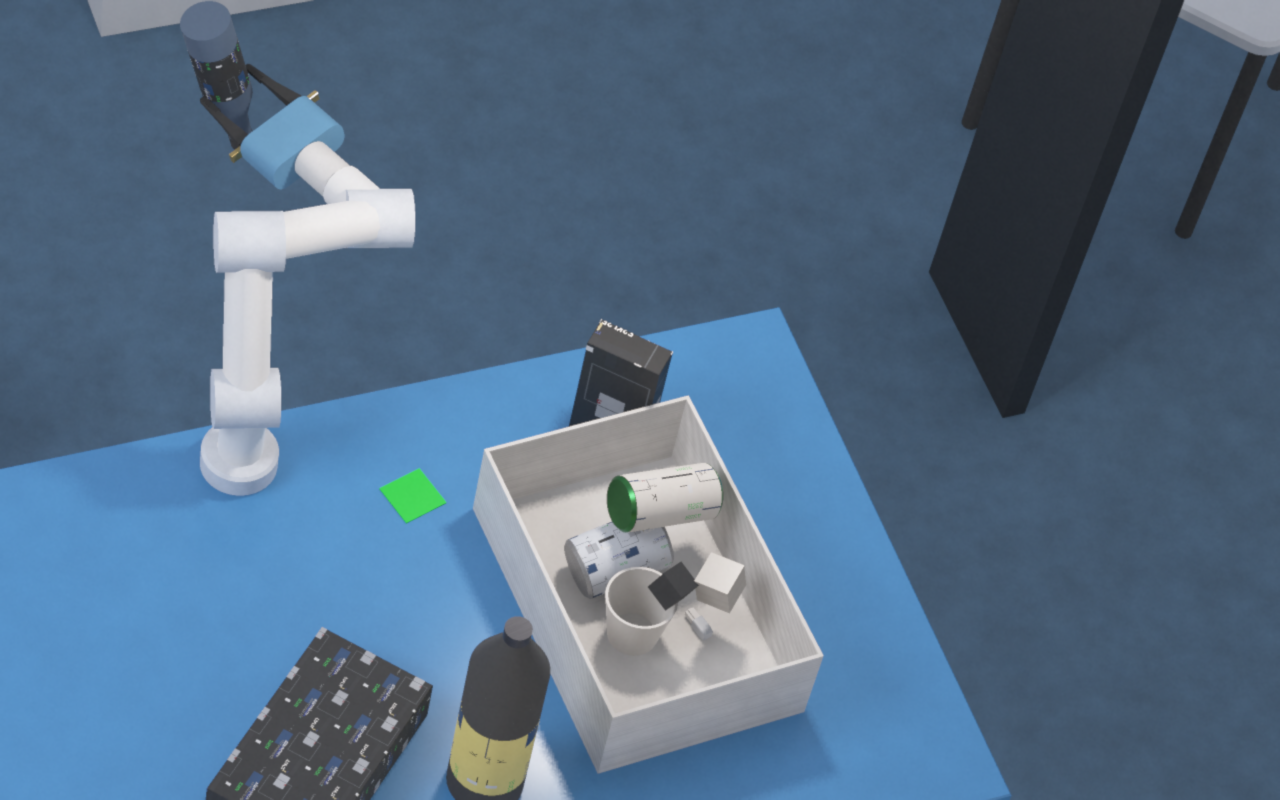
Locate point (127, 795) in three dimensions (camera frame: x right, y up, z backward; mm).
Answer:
(-562, -434, -4083)

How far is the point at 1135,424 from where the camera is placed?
5.606 m

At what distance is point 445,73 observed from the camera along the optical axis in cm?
582.1

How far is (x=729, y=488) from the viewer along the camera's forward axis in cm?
431.2

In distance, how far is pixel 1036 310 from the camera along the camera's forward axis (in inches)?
211.91

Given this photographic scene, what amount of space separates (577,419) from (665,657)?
12.91 inches

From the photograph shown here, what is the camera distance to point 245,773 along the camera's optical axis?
159.30 inches

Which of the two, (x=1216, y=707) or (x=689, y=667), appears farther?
(x=1216, y=707)

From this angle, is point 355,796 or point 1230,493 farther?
point 1230,493

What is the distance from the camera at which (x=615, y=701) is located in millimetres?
4245

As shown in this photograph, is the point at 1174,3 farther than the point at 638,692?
Yes

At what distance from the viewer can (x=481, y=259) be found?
5.610 m

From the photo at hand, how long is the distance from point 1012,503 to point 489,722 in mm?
1667

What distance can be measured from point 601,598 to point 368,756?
38.6 centimetres

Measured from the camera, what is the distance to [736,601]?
4254 mm

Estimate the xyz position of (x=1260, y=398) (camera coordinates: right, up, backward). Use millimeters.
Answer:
(945, 2, -5672)

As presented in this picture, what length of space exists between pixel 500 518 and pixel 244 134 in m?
0.552
